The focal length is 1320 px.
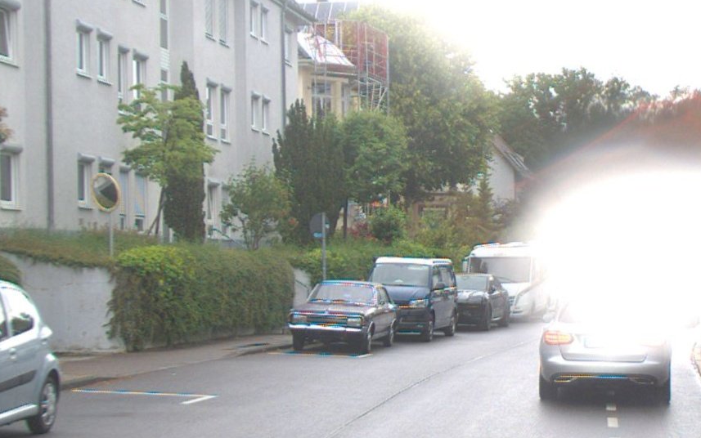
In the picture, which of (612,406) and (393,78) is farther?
(393,78)

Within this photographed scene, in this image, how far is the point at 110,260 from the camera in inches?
1010

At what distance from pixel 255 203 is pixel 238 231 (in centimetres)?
767

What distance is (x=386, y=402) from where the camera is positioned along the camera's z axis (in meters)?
17.3

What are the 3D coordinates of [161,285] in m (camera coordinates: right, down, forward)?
(-3.61, 1.24, 26.09)

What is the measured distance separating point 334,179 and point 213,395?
23056mm

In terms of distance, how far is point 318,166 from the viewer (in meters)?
40.5

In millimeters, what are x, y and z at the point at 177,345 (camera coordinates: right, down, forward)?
(-3505, 2459, 27454)

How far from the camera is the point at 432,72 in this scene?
2524 inches

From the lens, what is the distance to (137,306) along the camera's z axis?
83.1ft

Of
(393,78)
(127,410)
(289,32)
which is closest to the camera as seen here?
(127,410)

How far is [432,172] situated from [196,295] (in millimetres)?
36552

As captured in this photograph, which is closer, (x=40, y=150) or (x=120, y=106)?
(x=40, y=150)

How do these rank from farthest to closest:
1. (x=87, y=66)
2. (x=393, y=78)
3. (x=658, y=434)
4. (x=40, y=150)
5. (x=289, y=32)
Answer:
(x=393, y=78)
(x=289, y=32)
(x=87, y=66)
(x=40, y=150)
(x=658, y=434)

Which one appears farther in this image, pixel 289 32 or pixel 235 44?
pixel 289 32

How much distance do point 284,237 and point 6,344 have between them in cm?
2944

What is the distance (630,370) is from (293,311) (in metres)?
18.9

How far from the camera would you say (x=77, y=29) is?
30318 mm

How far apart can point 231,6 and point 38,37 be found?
13266 mm

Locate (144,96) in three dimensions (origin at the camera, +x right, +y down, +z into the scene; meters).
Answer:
(-4.33, -2.47, 28.99)

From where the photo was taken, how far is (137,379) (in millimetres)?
20054

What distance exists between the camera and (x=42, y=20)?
2886 centimetres

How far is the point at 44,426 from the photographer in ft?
43.2
